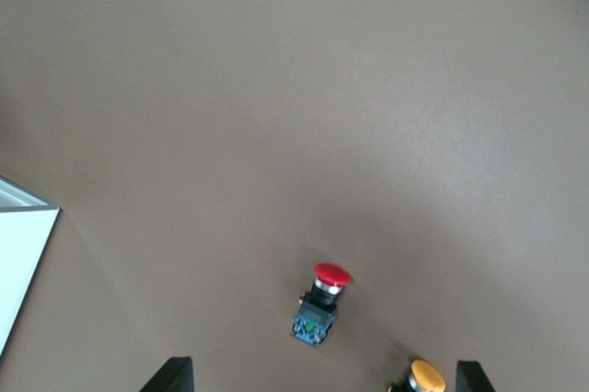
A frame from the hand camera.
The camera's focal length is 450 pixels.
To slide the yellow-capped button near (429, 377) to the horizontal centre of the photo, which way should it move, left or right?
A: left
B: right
A: left
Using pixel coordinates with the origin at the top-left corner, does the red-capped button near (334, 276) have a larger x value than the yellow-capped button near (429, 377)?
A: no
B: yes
A: no
